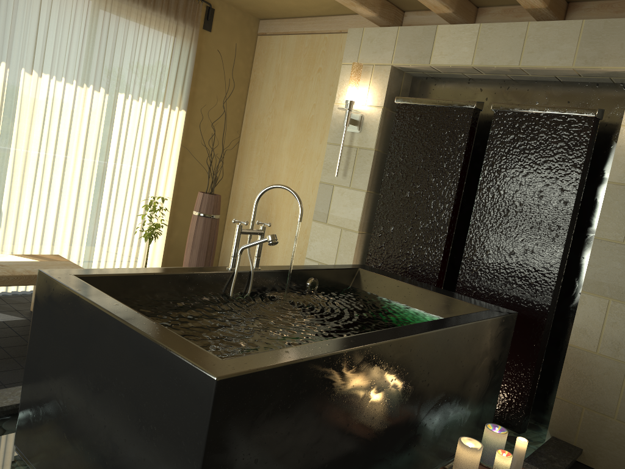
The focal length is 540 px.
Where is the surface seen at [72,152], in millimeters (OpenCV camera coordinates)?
(-1828, -559, 4130)

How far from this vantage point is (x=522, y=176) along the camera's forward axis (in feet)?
10.7

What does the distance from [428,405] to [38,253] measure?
318 centimetres

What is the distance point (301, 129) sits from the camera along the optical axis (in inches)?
192

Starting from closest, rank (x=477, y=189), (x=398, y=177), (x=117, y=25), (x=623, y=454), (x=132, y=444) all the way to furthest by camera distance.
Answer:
(x=132, y=444)
(x=623, y=454)
(x=477, y=189)
(x=398, y=177)
(x=117, y=25)

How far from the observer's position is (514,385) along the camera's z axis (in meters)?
3.25

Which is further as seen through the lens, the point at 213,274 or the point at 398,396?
the point at 213,274

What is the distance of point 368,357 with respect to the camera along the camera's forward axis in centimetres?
188

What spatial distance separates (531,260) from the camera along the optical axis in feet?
10.6

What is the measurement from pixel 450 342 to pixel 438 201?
4.71 ft

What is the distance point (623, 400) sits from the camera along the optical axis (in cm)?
286

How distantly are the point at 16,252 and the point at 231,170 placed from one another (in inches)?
83.1

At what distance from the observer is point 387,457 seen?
2154 millimetres

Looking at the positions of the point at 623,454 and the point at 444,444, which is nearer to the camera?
the point at 444,444

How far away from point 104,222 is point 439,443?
126 inches

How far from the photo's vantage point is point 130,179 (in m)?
4.54

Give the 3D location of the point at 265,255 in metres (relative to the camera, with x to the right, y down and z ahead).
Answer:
(-0.44, 0.28, 5.08)

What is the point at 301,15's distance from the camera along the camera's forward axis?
4.88 m

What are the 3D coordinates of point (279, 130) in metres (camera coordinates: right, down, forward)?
(-0.31, -0.89, 5.04)

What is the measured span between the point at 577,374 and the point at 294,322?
1727 mm

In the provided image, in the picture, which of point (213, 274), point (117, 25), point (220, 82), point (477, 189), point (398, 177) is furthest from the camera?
point (220, 82)

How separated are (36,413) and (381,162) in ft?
9.23

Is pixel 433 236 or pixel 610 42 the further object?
pixel 433 236
